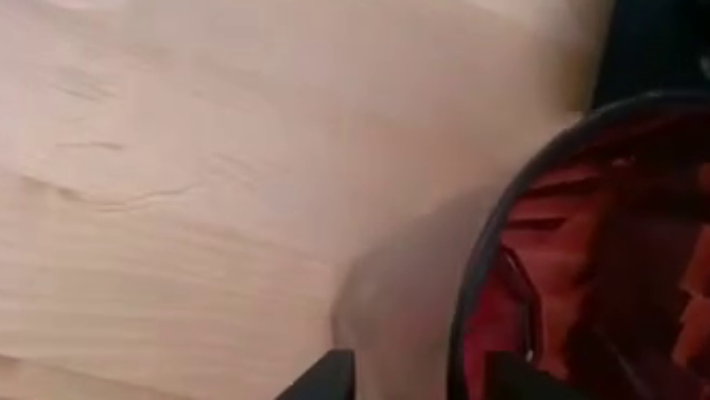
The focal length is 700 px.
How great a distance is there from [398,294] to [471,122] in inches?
2.36

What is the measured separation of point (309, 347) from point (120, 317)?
0.180 feet

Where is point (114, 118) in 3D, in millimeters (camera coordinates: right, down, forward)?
(-68, -23, 200)

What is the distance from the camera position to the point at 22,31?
0.197 m

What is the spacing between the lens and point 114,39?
7.97 inches

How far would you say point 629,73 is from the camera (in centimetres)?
23.6

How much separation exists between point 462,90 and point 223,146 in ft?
0.257

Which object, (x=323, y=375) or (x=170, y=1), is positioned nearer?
(x=323, y=375)

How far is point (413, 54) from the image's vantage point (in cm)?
22.3

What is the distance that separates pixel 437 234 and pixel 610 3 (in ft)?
0.336

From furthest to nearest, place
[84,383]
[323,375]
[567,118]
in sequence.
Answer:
[567,118]
[84,383]
[323,375]

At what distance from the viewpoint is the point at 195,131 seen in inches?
8.07

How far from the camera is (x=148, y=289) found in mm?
197

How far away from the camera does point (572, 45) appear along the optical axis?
0.779 feet

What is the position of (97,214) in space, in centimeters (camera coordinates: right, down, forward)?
(-7.2, 0.4, 19.6)

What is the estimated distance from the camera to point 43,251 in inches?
7.56

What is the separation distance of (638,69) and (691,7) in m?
0.028

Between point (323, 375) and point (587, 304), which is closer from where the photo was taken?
point (323, 375)

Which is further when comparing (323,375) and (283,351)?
(283,351)

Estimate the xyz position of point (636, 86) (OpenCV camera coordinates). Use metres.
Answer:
(0.095, -0.038, 0.236)

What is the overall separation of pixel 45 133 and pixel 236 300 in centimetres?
7.0

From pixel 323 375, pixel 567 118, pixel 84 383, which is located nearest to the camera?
pixel 323 375

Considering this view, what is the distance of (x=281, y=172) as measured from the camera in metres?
0.210
